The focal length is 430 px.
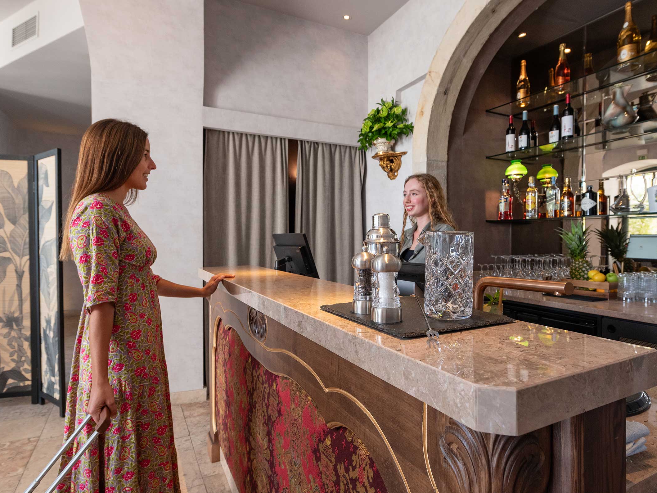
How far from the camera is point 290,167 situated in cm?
430

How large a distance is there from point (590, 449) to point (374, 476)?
0.46 m

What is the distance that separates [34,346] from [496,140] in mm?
4309

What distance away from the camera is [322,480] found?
1179 millimetres

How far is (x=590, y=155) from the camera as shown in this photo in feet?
11.0

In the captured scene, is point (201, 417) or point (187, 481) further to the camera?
point (201, 417)

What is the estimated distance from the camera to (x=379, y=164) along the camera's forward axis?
13.8ft

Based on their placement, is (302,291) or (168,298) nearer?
(302,291)

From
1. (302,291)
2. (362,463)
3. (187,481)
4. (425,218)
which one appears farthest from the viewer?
(425,218)

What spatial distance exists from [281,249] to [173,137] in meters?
1.68

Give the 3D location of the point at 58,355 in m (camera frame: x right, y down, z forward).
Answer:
(-2.06, 0.83, 3.35)

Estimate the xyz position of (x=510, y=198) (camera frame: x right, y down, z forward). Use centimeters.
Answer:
(162, -42, 377)

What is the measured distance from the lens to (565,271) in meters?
3.10

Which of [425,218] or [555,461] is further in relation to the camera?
[425,218]

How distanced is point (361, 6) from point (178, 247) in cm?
278

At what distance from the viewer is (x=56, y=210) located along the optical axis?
327 centimetres

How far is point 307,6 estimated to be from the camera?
13.4 feet

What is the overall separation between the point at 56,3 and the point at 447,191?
380cm

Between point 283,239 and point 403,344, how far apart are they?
1.78m

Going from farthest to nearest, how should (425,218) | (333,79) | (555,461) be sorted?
(333,79), (425,218), (555,461)

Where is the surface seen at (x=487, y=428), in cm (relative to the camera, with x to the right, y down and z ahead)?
(21, 24, 56)

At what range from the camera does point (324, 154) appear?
14.4ft

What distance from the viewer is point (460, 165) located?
3.74 metres
